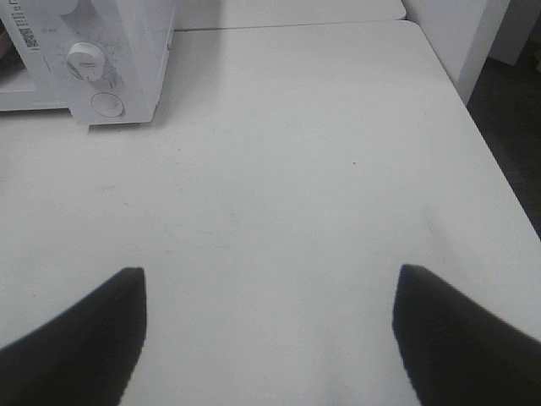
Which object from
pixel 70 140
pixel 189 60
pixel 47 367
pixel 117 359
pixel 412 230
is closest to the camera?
pixel 47 367

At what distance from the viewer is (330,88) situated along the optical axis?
0.585 m

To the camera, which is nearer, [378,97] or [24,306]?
[24,306]

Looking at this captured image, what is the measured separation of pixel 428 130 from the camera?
52.2cm

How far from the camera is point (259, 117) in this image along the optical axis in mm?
547

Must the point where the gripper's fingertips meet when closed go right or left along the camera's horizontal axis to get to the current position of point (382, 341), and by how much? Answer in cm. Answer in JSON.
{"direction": "right", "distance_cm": 9.3}

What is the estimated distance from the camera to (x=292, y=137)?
521 millimetres

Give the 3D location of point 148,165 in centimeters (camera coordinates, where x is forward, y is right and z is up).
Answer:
(49.4, -14.3, 2.4)

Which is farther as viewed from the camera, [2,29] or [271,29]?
[271,29]

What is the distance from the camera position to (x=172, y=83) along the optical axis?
600 mm

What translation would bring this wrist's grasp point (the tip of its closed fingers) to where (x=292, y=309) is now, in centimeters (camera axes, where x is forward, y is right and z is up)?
(25.3, 2.0, -7.7)

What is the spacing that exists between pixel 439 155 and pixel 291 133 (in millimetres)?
176

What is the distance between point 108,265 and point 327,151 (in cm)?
26.9

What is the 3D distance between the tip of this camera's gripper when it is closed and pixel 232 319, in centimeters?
26.5

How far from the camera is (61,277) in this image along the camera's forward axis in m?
0.402

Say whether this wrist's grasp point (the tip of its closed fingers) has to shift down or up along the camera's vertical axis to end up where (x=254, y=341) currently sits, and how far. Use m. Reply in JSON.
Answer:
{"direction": "down", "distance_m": 0.099}

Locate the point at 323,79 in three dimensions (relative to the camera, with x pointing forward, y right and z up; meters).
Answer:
(0.600, 0.075, 0.152)

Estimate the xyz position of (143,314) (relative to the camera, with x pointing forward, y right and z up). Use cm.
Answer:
(11.6, -3.5, -3.5)

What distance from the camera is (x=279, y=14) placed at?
72.0 centimetres

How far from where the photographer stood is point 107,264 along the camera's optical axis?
40.9cm

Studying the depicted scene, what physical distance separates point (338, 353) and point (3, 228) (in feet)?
1.169

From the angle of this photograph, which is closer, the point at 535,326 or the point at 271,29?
the point at 535,326

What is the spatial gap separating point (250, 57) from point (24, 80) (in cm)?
30.2

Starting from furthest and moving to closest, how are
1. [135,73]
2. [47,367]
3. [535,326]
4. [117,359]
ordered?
[135,73] → [535,326] → [117,359] → [47,367]

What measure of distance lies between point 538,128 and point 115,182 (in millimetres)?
1754

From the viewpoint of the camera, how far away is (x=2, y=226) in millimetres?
443

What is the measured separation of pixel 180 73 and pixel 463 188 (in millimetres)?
410
